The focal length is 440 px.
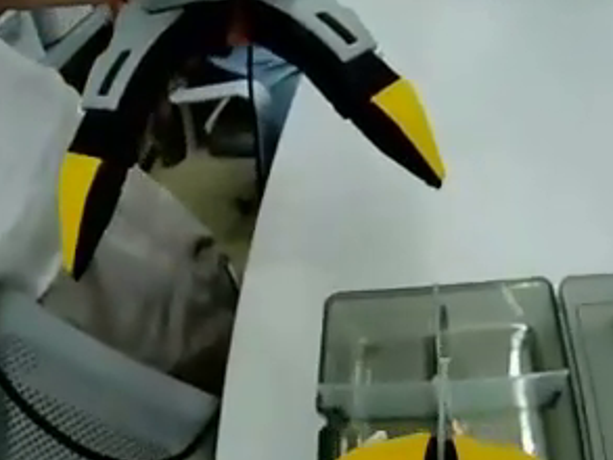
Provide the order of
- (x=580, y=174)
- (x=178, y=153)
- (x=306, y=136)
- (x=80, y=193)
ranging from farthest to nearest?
1. (x=178, y=153)
2. (x=306, y=136)
3. (x=580, y=174)
4. (x=80, y=193)

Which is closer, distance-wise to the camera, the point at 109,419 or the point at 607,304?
the point at 607,304

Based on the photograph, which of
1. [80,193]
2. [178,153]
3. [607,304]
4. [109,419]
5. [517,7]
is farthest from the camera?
[178,153]

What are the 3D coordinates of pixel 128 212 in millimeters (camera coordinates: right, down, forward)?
(-132, -13, 306)

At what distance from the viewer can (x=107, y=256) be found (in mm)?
270

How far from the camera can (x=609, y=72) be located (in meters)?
0.339

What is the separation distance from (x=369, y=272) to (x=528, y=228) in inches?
4.28

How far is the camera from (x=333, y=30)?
0.192 meters

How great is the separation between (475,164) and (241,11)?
0.203 m

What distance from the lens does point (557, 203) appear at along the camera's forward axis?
10.46 inches

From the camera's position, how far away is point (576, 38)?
38.9cm

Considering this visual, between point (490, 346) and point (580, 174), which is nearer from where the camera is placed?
point (490, 346)

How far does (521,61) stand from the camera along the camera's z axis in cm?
38.3

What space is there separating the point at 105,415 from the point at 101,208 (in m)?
0.115

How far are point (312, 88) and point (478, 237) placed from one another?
25.9cm

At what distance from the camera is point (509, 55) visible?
396 mm

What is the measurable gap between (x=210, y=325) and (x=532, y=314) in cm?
27.9

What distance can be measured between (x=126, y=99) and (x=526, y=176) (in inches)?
10.40

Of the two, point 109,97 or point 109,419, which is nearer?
point 109,97

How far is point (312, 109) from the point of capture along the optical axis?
16.63 inches

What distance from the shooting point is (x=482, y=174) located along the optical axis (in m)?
0.304

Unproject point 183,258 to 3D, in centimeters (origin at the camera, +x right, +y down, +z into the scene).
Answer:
(-10.8, 2.3, 37.2)

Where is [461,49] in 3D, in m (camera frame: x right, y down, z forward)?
(0.155, -0.197, 0.425)
